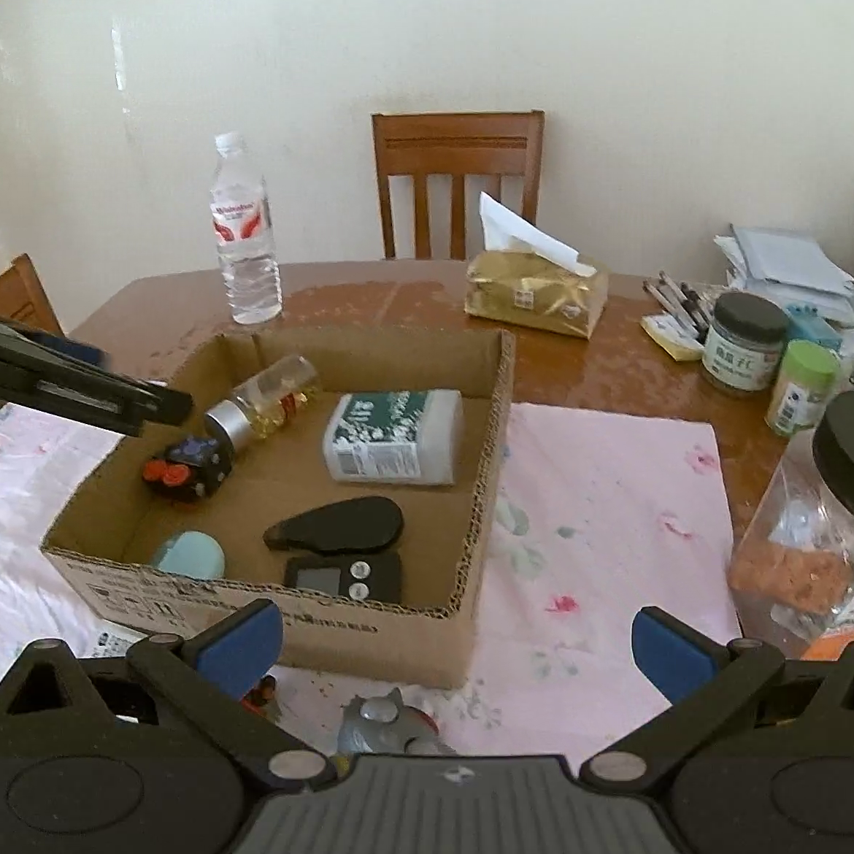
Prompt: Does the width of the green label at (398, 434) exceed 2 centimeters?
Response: yes

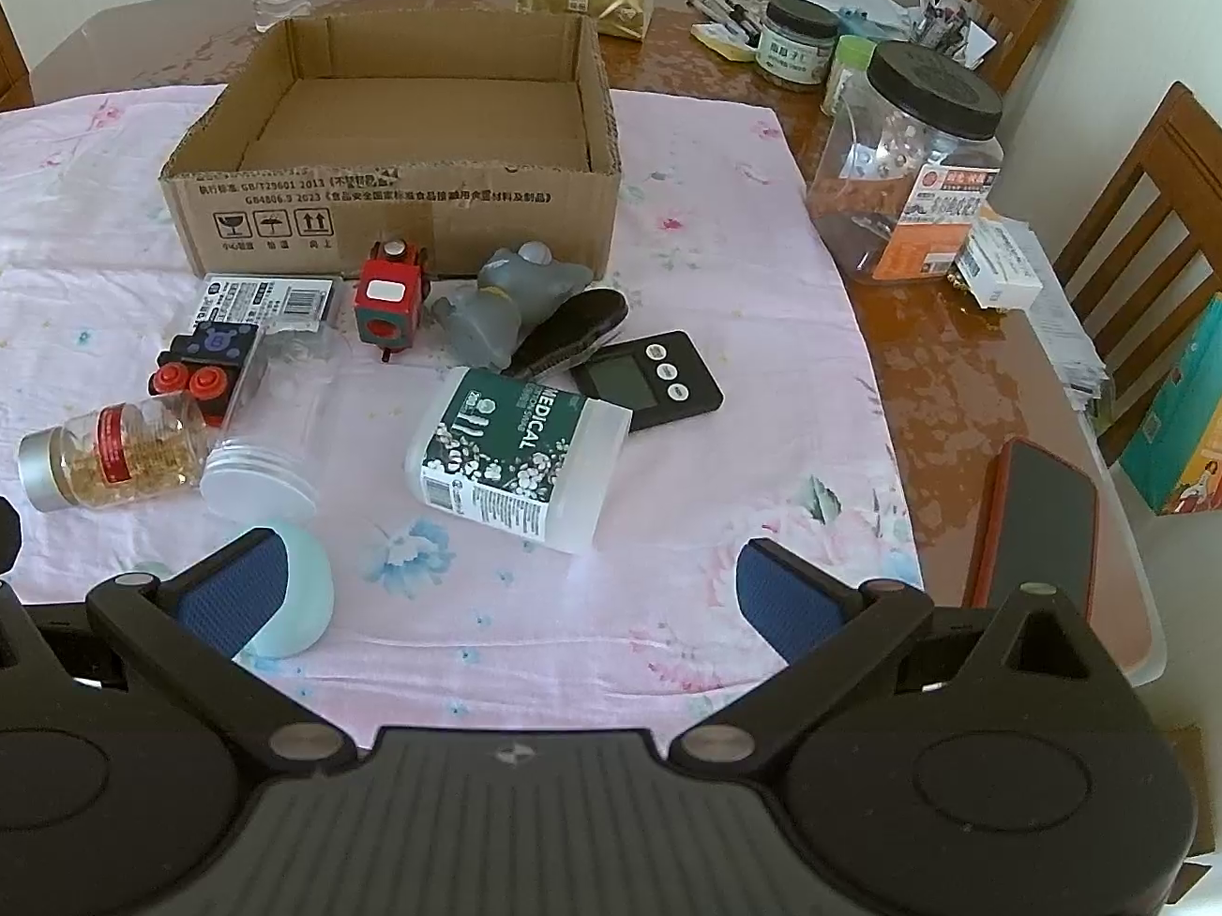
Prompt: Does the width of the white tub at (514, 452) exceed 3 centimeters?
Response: yes

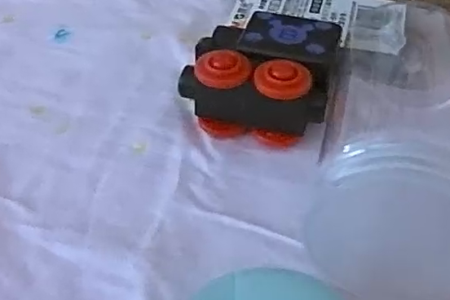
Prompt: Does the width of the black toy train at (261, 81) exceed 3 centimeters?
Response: yes

